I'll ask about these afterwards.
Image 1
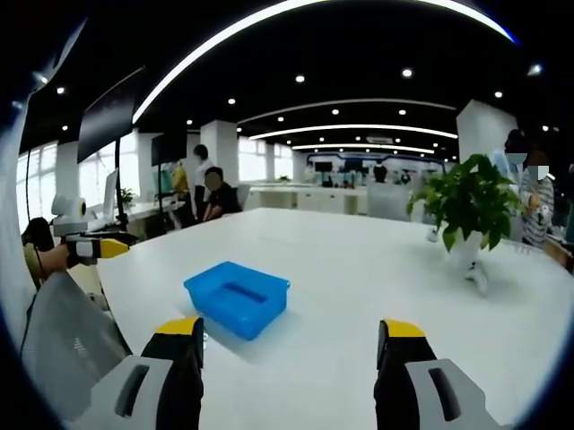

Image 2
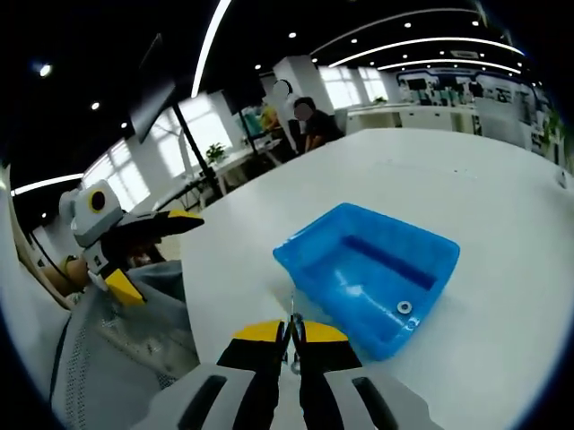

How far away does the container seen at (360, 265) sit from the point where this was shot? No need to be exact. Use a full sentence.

Along the camera's viewing axis, the container seen at (360, 265) is 219 mm out.

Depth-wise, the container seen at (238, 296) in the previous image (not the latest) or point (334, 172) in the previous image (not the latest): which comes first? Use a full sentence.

The container seen at (238, 296) in the previous image (not the latest) and point (334, 172) in the previous image (not the latest) differ in depth, and the closer of them is the container seen at (238, 296) in the previous image (not the latest).

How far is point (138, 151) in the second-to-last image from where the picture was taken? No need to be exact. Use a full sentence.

Along the camera's viewing axis, point (138, 151) in the second-to-last image is 2784 mm out.

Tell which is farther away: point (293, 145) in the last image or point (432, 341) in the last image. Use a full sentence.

Of point (293, 145) in the last image and point (432, 341) in the last image, the camera is farther from point (293, 145) in the last image.

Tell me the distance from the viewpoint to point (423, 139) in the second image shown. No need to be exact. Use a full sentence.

The camera sees point (423, 139) in the second image shown at a depth of 553 mm.

